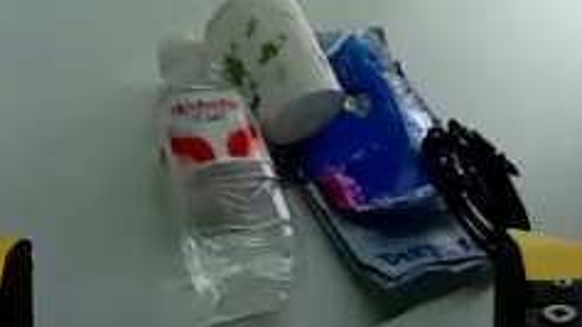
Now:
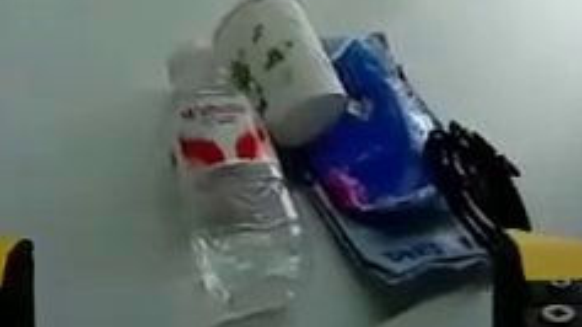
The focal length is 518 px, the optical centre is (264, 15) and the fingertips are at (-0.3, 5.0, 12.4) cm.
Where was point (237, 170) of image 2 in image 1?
[228, 168]
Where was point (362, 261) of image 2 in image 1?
[357, 264]
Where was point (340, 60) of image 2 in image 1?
[335, 55]
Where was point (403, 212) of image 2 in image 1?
[400, 213]
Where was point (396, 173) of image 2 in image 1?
[393, 172]
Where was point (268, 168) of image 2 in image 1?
[261, 166]
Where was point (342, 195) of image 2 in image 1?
[337, 194]
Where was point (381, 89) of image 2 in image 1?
[379, 85]
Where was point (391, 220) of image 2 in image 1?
[388, 220]
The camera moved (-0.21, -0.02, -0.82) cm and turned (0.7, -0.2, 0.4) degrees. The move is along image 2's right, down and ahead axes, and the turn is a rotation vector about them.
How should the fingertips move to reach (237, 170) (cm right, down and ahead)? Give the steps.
In image 1: (228, 168)
Lens distortion: small
With the camera's turn undone = (228, 168) rotated by (-0.7, 0.2, -0.4) degrees = (231, 175)
Shift in x = 231 − 237 = -6 px, too small to triangulate
Depth ≈ 25.4 cm
Right of the camera ≈ -1.4 cm
Down from the camera ≈ 7.8 cm
Offset = (right, down, depth) − fingertips = (-1.4, 7.8, 25.4) − (-0.3, 5.0, 12.4) = (-1.1, 2.8, 13.0) cm
Between the fingers? no
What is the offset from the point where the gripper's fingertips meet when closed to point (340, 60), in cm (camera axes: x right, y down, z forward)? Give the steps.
In image 1: (335, 55)
Lens distortion: small
With the camera's turn undone = (335, 55) rotated by (-0.7, 0.2, -0.4) degrees = (337, 61)
Shift in x = 337 − 340 = -3 px, too small to triangulate
Depth ≈ 37.6 cm
Right of the camera = (x − centre x) × depth ÷ focal length = (340 − 264) × 37.6 ÷ 518 = 5.5 cm
Down from the camera = (y − centre y) × depth ÷ focal length = (60 − 15) × 37.6 ÷ 518 = 3.3 cm
Offset = (right, down, depth) − fingertips = (5.5, 3.3, 37.6) − (-0.3, 5.0, 12.4) = (5.8, -1.7, 25.2) cm
Between the fingers? no
